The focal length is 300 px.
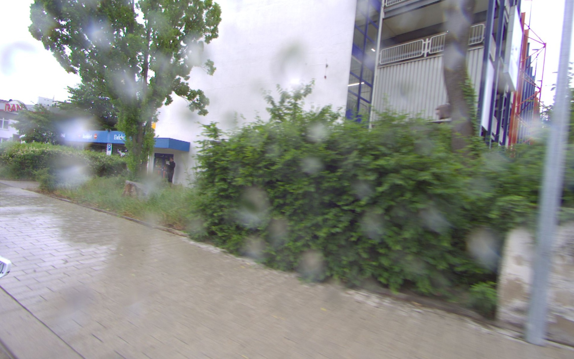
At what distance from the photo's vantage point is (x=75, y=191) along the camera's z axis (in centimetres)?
972

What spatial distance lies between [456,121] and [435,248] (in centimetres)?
164

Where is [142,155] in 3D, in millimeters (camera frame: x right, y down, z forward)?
(-5834, -1223, 11785)

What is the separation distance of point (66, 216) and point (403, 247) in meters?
7.36

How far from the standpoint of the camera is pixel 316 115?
5.05 m

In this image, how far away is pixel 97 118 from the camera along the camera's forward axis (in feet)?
104

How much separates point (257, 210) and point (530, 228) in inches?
148

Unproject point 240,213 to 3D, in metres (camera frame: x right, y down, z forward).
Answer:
(-0.87, 0.45, 5.40)

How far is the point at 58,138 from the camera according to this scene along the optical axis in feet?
96.2

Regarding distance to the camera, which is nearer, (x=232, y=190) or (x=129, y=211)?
(x=232, y=190)

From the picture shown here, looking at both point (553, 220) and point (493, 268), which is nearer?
point (553, 220)

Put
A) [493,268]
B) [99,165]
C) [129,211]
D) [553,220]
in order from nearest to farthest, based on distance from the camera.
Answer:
[553,220] < [493,268] < [129,211] < [99,165]

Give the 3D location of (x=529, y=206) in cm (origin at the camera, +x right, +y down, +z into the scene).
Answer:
(276, 21, 337)

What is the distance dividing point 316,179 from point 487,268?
252cm

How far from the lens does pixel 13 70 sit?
281 inches

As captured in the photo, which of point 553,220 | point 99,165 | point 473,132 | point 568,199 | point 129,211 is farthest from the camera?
point 99,165

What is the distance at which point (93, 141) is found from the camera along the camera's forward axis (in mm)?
26394

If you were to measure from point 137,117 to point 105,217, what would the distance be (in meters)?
5.17

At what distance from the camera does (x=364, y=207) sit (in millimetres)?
4135

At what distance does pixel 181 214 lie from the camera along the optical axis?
264 inches

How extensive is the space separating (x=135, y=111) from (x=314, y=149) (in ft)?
31.6

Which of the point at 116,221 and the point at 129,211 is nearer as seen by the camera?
the point at 116,221

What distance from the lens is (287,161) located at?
4.71 m
